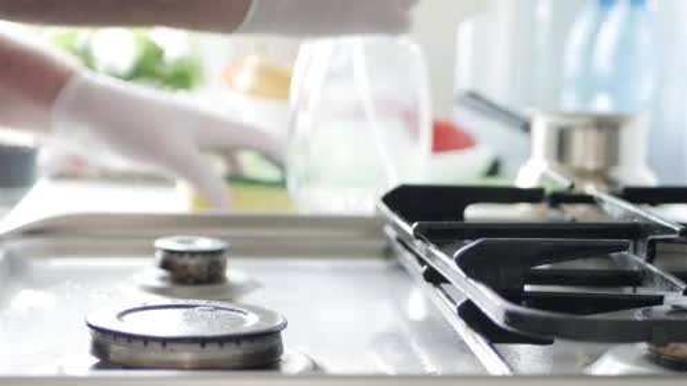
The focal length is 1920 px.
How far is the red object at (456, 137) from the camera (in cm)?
224.2
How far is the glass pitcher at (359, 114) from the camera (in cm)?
198.0
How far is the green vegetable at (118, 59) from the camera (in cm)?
318.1
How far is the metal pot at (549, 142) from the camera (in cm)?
180.9
